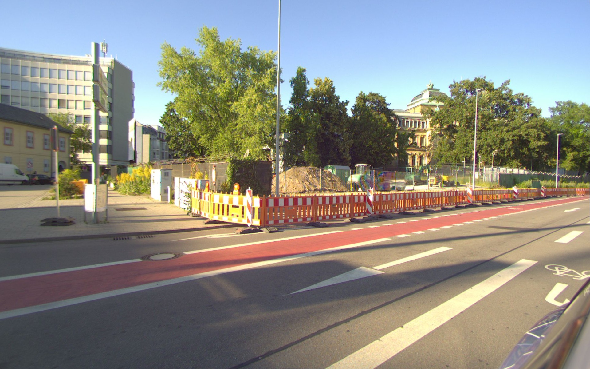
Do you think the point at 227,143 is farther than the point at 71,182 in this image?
Yes

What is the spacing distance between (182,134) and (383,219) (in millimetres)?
43740

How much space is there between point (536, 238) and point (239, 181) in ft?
39.5

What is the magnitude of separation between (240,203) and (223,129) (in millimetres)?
34769

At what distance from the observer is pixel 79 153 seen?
6982 cm

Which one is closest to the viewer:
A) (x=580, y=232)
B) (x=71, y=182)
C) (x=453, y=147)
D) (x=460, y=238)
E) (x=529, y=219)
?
(x=460, y=238)

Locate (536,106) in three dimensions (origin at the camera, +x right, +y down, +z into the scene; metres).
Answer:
(46.89, -13.64, 58.38)

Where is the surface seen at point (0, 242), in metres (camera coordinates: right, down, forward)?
(-7.08, 1.43, 7.43)

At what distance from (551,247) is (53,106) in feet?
288

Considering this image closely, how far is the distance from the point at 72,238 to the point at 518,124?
73.9 m

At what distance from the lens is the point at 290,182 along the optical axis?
2386 centimetres

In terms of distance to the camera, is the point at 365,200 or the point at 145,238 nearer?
the point at 145,238

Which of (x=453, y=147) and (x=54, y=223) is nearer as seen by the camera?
(x=54, y=223)

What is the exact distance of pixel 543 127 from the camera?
58946 mm

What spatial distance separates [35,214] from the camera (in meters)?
11.3

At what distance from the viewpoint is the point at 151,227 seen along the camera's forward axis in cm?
963

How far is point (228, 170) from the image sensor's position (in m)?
15.4

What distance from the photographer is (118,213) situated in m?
12.1

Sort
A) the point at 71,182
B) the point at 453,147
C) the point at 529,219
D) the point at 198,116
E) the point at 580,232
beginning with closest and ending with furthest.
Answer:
the point at 580,232, the point at 529,219, the point at 71,182, the point at 198,116, the point at 453,147

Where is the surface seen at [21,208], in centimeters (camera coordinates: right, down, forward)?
(-1155, 113, 1305)

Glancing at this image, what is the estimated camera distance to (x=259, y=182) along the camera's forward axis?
16.5 meters

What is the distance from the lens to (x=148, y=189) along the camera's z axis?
22.5m

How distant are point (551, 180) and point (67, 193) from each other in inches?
2306
